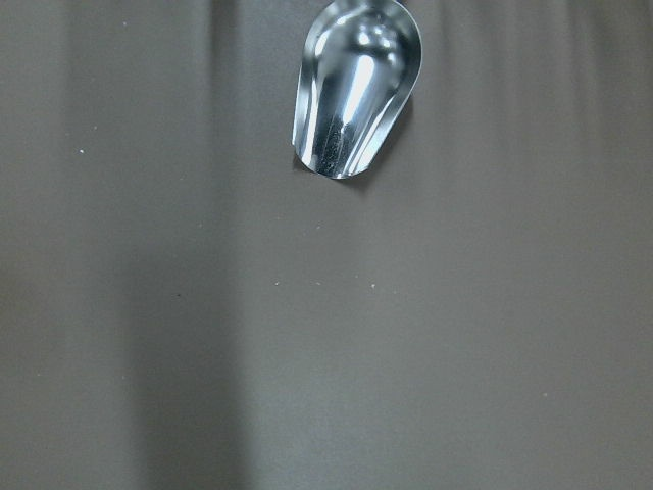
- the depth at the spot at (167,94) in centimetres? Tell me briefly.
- 41.0 centimeters or so.
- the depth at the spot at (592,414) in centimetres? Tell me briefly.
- 41.4 centimeters or so.
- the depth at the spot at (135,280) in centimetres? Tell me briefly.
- 39.9 centimeters or so.
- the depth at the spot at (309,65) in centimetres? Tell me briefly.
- 39.0 centimeters or so.
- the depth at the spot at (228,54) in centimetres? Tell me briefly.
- 41.5 centimeters or so.
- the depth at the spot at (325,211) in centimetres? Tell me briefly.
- 41.1 centimeters or so.
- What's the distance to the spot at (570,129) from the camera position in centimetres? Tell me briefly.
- 42.7 centimeters or so.
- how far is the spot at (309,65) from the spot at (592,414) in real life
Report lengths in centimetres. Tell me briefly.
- It's about 38.8 centimeters.
